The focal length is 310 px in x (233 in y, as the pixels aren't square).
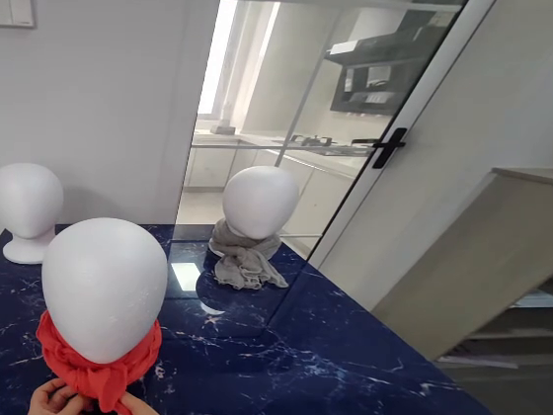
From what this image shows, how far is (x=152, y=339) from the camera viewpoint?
0.38 metres

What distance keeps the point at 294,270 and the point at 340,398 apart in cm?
37.3

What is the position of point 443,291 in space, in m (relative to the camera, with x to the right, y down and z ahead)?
(0.553, 0.416, 1.484)

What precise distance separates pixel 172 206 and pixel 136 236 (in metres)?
0.62

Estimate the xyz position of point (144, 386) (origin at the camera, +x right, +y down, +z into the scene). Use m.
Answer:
(-0.154, 0.328, 0.364)

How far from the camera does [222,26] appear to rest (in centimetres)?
323.6

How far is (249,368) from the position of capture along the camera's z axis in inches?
18.54

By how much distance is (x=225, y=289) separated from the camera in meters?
0.66

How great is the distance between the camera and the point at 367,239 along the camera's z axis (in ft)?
5.30

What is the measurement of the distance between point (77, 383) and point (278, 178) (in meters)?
0.62

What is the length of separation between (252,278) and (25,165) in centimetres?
57.9

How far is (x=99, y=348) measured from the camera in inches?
10.59

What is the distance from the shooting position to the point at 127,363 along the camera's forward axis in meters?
0.32

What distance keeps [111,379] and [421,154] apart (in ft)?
4.56

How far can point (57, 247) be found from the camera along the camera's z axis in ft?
0.96

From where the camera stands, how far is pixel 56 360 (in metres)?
0.29

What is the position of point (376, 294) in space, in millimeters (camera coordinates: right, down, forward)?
(412, 518, 1669)
